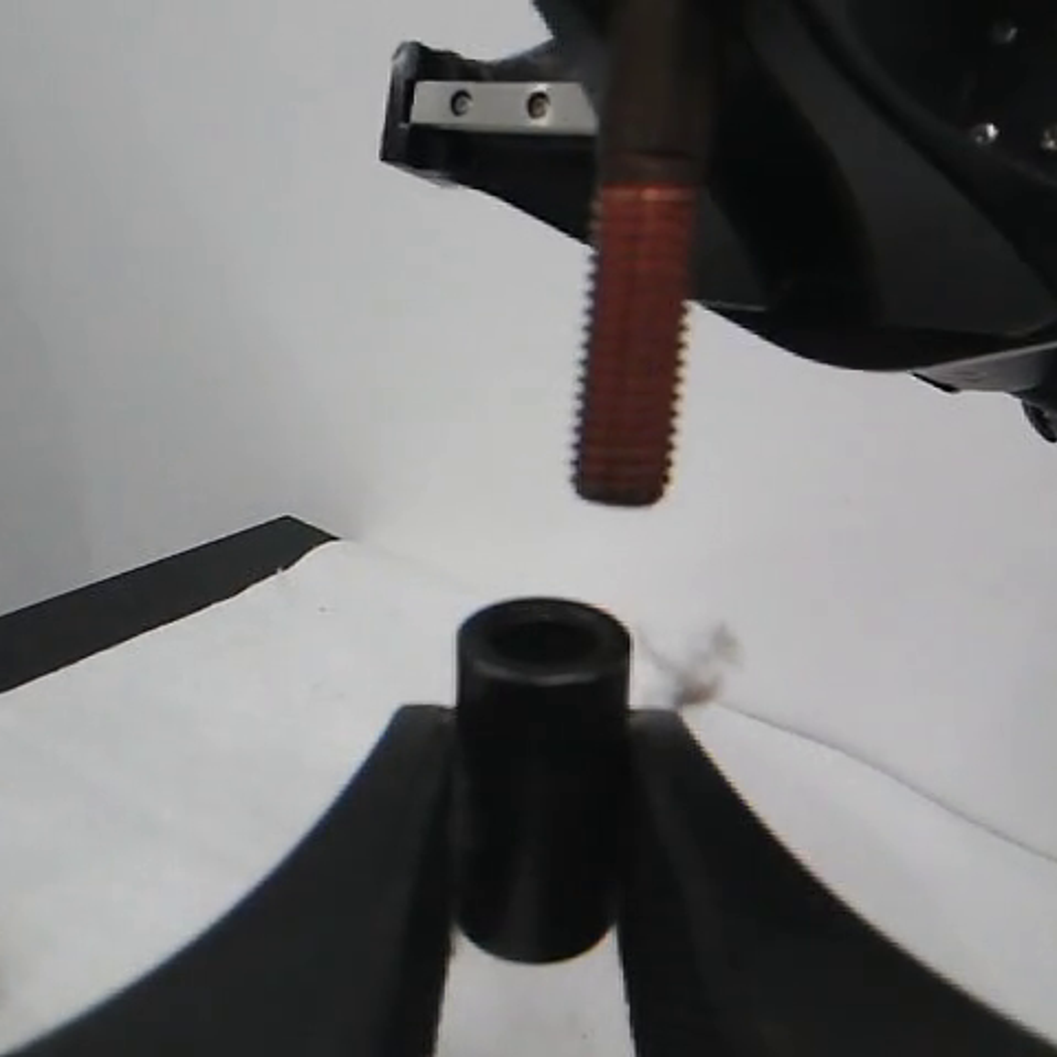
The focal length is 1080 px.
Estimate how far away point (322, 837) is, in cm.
8.7
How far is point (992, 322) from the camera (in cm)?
13.2
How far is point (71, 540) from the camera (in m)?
1.080
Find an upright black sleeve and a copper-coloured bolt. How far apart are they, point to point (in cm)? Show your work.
Upright black sleeve: pixel (545, 760), depth ≈ 10.3 cm
Copper-coloured bolt: pixel (633, 333), depth ≈ 8.8 cm
Gap across the image ≈ 3.9 cm
Depth gap = 10.3 - 8.8 = 1.5 cm
Straight-line distance = sqrt(gap across the image^2 + depth gap^2) = sqrt(3.9^2 + 1.5^2) = 4.2 cm
